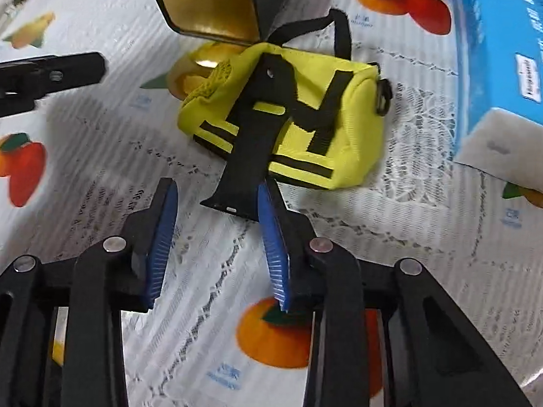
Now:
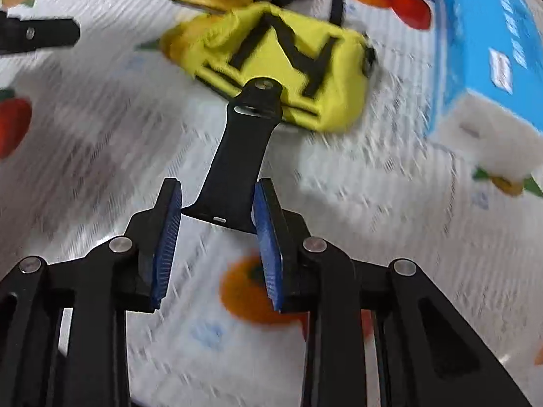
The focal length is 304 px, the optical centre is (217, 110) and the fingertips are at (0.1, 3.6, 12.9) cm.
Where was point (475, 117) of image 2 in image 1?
[503, 134]
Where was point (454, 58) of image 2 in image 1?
[477, 68]
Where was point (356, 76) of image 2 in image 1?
[370, 118]
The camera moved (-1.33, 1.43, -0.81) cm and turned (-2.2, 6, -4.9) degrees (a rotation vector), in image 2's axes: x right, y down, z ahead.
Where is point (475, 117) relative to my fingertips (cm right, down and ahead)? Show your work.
In image 1: (503, 134)
Lens distortion: too large to triangulate
Depth by eye: about 11.7 cm
Right of the camera: about 13.6 cm
Down from the camera: about 0.4 cm
From the fingertips = (right, down, depth) - fingertips = (13.6, 0.4, 11.7) - (0.1, 3.6, 12.9) = (13.5, -3.2, -1.2) cm
Between the fingers? no
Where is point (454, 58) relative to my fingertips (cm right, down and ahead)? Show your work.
In image 1: (477, 68)
Lens distortion: too large to triangulate
Depth by eye: about 13.6 cm
Right of the camera: about 13.9 cm
Down from the camera: about -3.0 cm
From the fingertips = (right, down, depth) - fingertips = (13.9, -3.0, 13.6) - (0.1, 3.6, 12.9) = (13.8, -6.6, 0.7) cm
Between the fingers? no
